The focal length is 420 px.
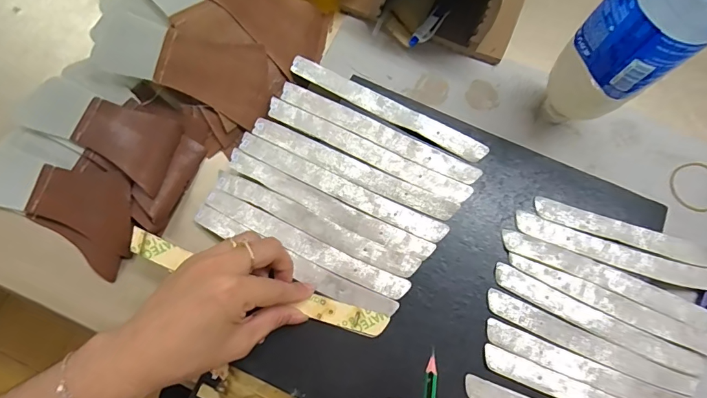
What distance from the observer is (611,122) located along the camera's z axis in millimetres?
399

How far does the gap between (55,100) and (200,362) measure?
0.936 ft

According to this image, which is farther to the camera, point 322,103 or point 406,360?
point 322,103

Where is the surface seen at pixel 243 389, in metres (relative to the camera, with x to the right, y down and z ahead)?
(-0.085, 0.147, 0.323)

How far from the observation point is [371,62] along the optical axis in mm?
408

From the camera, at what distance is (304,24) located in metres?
0.404

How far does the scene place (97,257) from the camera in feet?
1.171

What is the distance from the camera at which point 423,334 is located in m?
0.335

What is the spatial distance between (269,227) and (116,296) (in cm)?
14.7

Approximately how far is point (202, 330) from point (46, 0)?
1.248 ft

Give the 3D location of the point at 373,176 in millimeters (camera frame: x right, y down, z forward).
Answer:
(17, -19, 358)

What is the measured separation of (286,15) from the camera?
39.5cm

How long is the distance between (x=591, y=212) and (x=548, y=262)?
0.060 meters

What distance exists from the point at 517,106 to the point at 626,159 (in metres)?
0.110

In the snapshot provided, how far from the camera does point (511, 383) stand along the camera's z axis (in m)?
0.324

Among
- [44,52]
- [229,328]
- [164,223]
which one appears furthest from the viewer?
[44,52]

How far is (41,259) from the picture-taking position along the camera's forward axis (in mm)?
367

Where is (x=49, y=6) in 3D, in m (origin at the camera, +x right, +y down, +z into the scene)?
(-0.299, -0.190, 0.412)

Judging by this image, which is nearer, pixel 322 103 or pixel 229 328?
pixel 229 328

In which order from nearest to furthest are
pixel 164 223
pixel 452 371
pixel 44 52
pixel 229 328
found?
1. pixel 229 328
2. pixel 452 371
3. pixel 164 223
4. pixel 44 52

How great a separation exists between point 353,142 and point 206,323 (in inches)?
7.39

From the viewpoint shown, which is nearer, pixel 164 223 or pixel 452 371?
pixel 452 371

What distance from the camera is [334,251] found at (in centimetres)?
34.5
